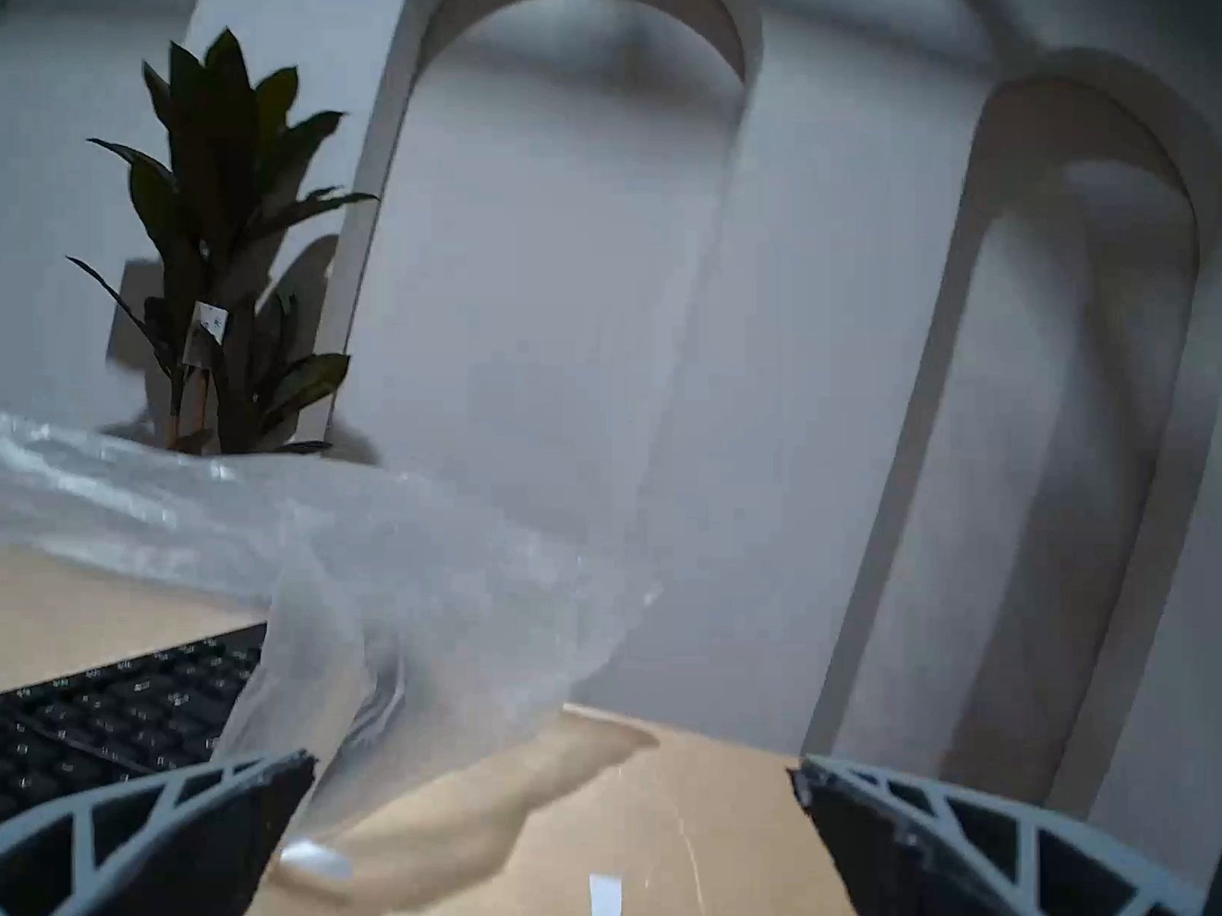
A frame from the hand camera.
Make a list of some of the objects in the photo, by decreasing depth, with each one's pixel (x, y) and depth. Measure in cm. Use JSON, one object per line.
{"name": "green potted plant", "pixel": [217, 217], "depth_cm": 134.1}
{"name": "small white paper piece", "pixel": [307, 855], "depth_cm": 29.3}

